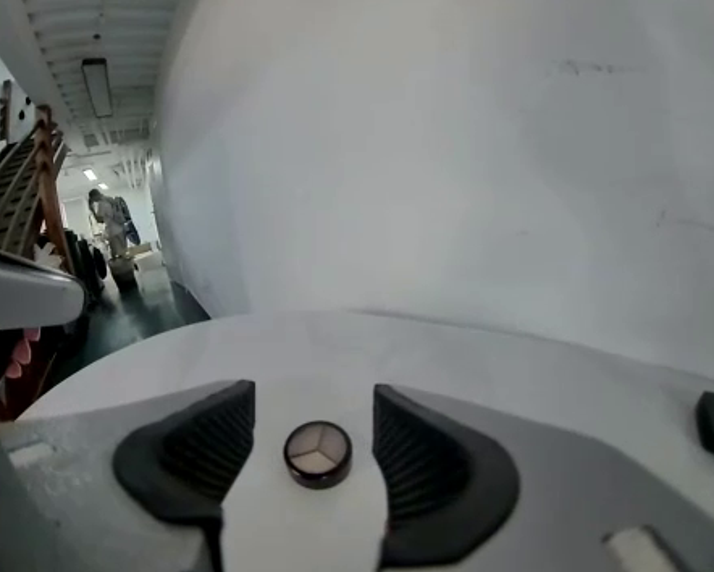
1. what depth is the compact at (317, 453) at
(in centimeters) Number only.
15.6
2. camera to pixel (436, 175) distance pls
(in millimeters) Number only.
320
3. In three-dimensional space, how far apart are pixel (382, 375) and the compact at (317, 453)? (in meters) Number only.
0.114
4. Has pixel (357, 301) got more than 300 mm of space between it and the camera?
Yes.
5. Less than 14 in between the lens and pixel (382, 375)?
Yes.
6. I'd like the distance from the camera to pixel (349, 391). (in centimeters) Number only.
23.4
